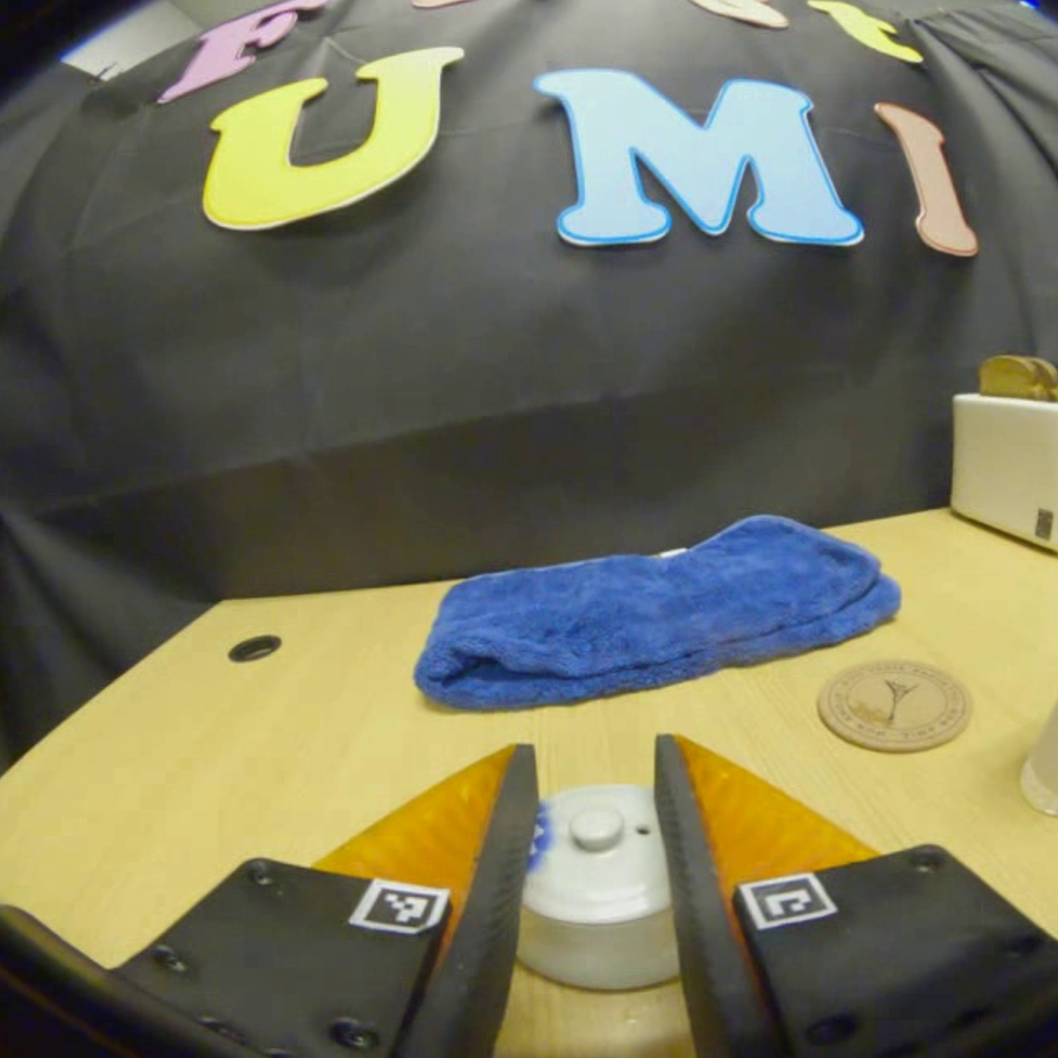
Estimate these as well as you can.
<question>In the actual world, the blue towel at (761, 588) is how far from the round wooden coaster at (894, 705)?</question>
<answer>roughly 156 mm</answer>
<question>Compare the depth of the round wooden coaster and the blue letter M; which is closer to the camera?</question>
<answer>the round wooden coaster</answer>
